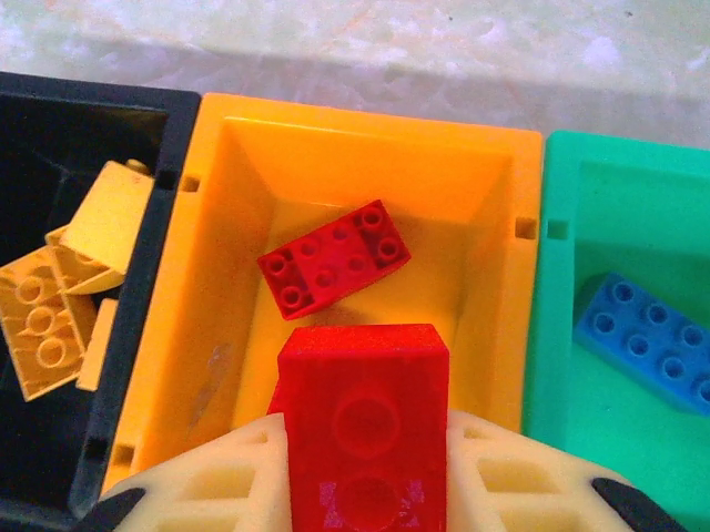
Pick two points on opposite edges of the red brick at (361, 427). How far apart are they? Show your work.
Real span ≈ 2.6 cm
Edges: (285, 427), (446, 427)
Span in pixels = 446 - 285 = 161 px
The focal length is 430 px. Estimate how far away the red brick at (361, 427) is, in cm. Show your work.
Depth = focal length · real span / span in pixels = 430 · 2.6 / 161 = 6.9 cm
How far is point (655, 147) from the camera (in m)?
0.140
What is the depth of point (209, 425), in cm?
17.5
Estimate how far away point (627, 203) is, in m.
0.163
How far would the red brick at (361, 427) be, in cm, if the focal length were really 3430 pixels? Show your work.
Depth = focal length · real span / span in pixels = 3430 · 2.6 / 161 = 55.4 cm
